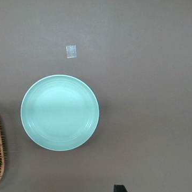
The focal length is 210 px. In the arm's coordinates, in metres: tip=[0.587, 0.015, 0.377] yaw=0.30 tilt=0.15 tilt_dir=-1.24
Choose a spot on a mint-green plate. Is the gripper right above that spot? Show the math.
Mint-green plate: pixel (60, 113)
Going straight down, the gripper lands at: (61, 101)
Gap right in the picture ≈ -0.004 m
Gap up in the picture ≈ -0.031 m
Picture right, in the arm's axes = (cos(yaw), sin(yaw)) = (cos(0.30), sin(0.30)) = (0.955, 0.296)
Picture up, in the arm's axes = (-sin(yaw), cos(yaw)) = (-0.296, 0.955)
Move = gap right · picture right + gap up · picture up = -0.004 · (0.955, 0.296) + (-0.031) · (-0.296, 0.955) = (0.005, -0.031) m
New position = tip + move = (0.587, 0.015) + (0.005, -0.031) = (0.592, -0.016) m
Distance to move = √(0.005² + (-0.031)²) = 0.031 m
Lined up (within 0.02 m)? 0.031 ≥ 0.02, so no
